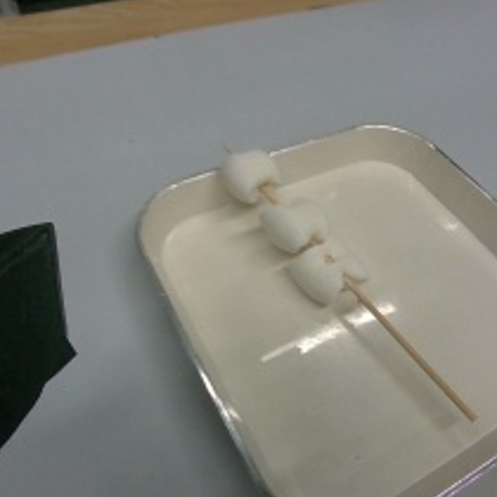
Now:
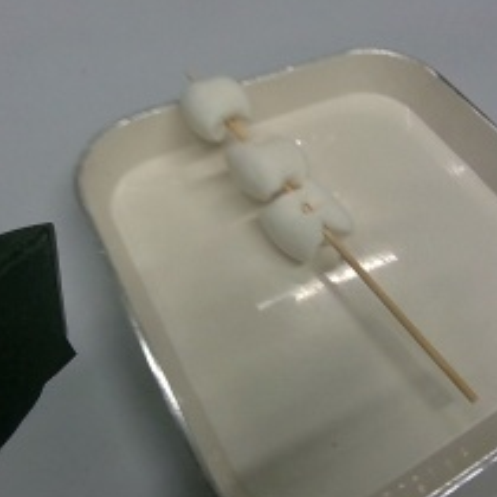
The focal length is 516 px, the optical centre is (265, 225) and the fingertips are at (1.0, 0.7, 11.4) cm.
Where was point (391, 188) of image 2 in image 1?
[399, 242]
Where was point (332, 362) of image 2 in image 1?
[353, 388]
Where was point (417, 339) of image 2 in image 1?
[425, 369]
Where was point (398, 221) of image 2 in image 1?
[406, 270]
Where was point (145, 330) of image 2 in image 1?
[201, 360]
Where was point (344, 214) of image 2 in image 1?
[361, 264]
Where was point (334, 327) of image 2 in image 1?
[354, 359]
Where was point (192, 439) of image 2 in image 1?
[244, 446]
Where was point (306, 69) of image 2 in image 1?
[323, 142]
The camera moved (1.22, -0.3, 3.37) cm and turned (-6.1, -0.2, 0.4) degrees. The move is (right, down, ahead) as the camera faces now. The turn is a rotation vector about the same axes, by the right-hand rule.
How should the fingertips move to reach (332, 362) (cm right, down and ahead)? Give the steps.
Match in image 1: (353, 388)
Lens distortion: small
Without the rotation = (353, 388) rotated by (6.1, 0.2, -0.4) degrees = (353, 329)
Parallax in y = 329 − 362 = -33 px
Pixels from centre = 329 − 225 = 104 px
Depth = (focal length × move down − pixels from centre × move ahead) ÷ parallax = (516 × (-0.3) − 104 × 3.37) ÷ (-33) = (-154.8 − 350.48) ÷ (-33) = -505.28 ÷ (-33) = 15.3 cm
Right of the camera = (x − centre x) × depth ÷ focal length = (332 − 265) × 15.3 ÷ 516 = 2.0 cm
Down from the camera = (y − centre y) × depth ÷ focal length = (362 − 225) × 15.3 ÷ 516 = 4.1 cm
Offset = (right, down, depth) − fingertips = (2.0, 4.1, 15.3) − (1.0, 0.7, 11.4) = (1.0, 3.4, 3.9) cm
Is that point where the fingertips would close? no
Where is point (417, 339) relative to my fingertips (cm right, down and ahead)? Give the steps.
Match in image 1: (425, 369)
Lens distortion: small
Without the rotation = (425, 369) rotated by (6.1, 0.2, -0.4) degrees = (424, 310)
Parallax in y = 310 − 339 = -29 px
Pixels from centre = 310 − 225 = 85 px
Depth = (focal length × move down − pixels from centre × move ahead) ÷ parallax = (516 × (-0.3) − 85 × 3.37) ÷ (-29) = (-154.8 − 286.45) ÷ (-29) = -441.25 ÷ (-29) = 15.2 cm
Right of the camera = (x − centre x) × depth ÷ focal length = (417 − 265) × 15.2 ÷ 516 = 4.5 cm
Down from the camera = (y − centre y) × depth ÷ focal length = (339 − 225) × 15.2 ÷ 516 = 3.4 cm
Offset = (right, down, depth) − fingertips = (4.5, 3.4, 15.2) − (1.0, 0.7, 11.4) = (3.5, 2.7, 3.8) cm
Is that point where the fingertips would close? no
